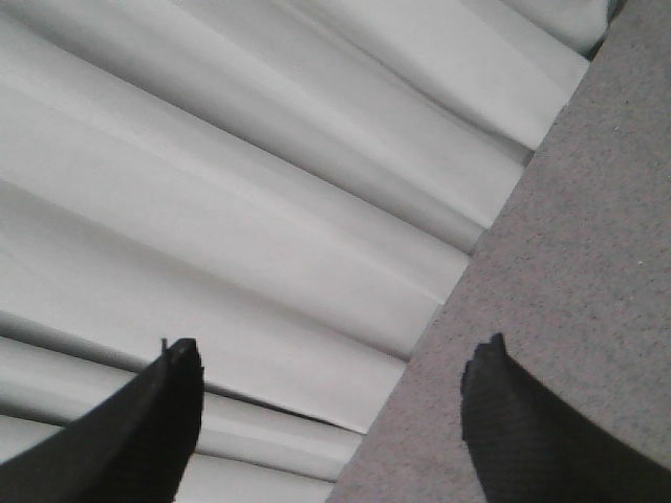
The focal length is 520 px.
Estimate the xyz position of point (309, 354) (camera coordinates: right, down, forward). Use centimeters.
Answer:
(-3.0, 14.1, 58.7)

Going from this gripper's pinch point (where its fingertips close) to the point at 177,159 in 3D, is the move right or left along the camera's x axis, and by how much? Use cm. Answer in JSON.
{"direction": "left", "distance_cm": 14.4}

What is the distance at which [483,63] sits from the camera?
585mm

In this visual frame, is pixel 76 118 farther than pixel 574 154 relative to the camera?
No

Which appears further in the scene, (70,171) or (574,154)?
(574,154)

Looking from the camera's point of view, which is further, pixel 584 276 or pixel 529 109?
pixel 529 109

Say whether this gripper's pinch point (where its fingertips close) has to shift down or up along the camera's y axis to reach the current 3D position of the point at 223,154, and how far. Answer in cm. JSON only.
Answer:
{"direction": "up", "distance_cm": 10.5}

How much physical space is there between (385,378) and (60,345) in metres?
0.364

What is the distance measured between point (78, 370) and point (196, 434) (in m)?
0.451

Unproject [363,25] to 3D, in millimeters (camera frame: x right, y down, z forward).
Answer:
(28, -214, 543)

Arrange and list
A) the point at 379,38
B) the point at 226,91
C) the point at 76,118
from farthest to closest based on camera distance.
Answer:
1. the point at 379,38
2. the point at 226,91
3. the point at 76,118

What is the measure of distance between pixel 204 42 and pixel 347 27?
0.153 m

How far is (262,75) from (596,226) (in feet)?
1.215

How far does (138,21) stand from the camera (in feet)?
1.537

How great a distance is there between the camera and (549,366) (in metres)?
0.509

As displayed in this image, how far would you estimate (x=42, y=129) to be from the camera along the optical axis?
1.500ft

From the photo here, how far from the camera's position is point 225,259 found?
566mm

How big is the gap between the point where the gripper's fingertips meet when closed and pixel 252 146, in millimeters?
417

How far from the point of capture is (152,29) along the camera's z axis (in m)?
0.473

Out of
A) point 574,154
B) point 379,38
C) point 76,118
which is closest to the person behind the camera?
point 76,118

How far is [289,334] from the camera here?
578mm

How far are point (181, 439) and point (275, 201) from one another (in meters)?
0.416

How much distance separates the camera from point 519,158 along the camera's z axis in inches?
26.04

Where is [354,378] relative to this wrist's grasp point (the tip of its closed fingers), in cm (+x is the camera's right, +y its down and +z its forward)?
(2.3, 14.5, 50.6)

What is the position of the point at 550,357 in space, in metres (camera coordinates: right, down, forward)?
(0.211, 0.125, 0.512)

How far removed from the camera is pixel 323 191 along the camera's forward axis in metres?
0.542

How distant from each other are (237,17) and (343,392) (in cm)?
42.5
